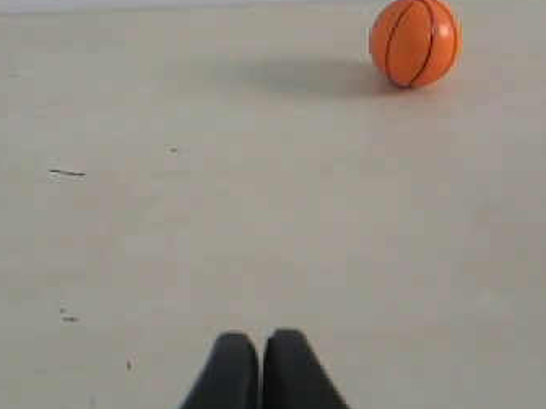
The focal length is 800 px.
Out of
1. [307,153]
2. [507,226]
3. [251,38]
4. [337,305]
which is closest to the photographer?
[337,305]

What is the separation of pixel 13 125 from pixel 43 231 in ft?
0.406

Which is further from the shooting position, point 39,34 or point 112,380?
point 39,34

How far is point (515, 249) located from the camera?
0.404 metres

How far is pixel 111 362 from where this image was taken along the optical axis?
0.350 meters

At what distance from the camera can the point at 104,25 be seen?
648 millimetres

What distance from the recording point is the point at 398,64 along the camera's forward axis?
20.77 inches

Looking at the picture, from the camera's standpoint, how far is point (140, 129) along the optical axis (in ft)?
1.676

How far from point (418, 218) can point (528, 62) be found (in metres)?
0.209

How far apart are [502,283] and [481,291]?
0.040ft

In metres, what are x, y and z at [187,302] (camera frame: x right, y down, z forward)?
(-0.040, 0.046, 0.378)

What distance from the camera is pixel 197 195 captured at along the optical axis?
0.449 m

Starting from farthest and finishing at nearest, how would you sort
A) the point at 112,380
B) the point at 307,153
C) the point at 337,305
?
1. the point at 307,153
2. the point at 337,305
3. the point at 112,380

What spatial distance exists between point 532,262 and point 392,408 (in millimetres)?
118

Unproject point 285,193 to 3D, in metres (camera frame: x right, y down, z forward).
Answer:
(0.007, -0.006, 0.448)

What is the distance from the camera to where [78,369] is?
348 mm

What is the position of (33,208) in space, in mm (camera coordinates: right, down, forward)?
(-133, 2, 445)

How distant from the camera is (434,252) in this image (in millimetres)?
403

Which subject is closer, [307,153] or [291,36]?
[307,153]

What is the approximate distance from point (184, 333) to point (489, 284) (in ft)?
0.477

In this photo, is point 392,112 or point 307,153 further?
point 392,112

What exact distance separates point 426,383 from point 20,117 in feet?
1.078

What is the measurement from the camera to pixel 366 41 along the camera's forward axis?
1.992ft
